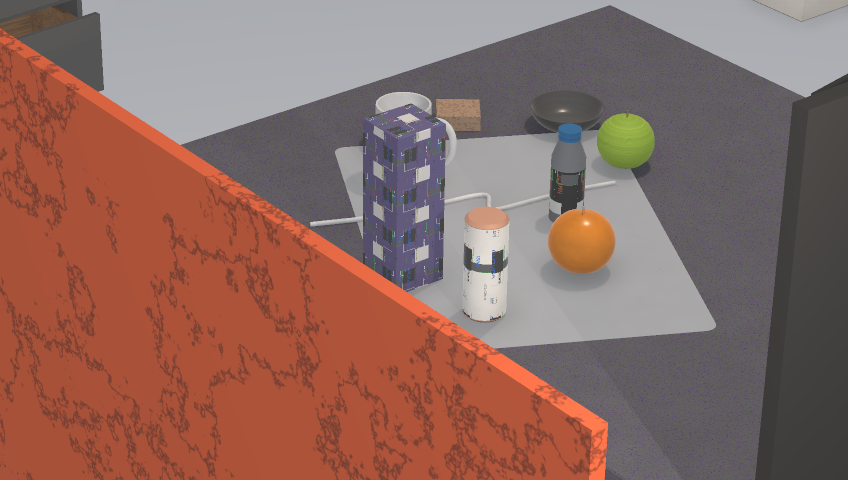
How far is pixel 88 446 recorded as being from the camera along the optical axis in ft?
9.904

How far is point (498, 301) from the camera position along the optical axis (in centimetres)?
284.9

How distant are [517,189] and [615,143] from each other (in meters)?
0.146

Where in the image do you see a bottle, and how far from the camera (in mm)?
(567, 172), 3039 mm

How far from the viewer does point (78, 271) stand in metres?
2.891

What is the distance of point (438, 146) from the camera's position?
2854mm

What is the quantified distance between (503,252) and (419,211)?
0.125 metres

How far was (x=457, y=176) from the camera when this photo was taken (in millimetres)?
3192

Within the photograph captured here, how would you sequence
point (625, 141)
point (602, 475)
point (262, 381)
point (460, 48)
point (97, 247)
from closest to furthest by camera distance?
1. point (602, 475)
2. point (262, 381)
3. point (97, 247)
4. point (625, 141)
5. point (460, 48)

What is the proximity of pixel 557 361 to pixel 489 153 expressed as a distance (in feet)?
1.761

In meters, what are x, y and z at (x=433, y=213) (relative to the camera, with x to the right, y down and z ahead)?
(0.012, -0.032, 2.895)

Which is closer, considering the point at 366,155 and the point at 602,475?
the point at 602,475

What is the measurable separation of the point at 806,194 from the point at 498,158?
105.3 cm

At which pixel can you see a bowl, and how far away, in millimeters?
[566, 109], 3356 millimeters

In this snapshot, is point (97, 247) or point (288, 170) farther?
point (288, 170)

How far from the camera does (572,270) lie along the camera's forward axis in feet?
9.658

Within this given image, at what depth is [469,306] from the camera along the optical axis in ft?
9.366

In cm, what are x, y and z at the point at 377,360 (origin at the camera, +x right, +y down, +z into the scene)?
(-4.7, 12.2, 240.9)

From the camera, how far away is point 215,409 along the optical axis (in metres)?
2.717
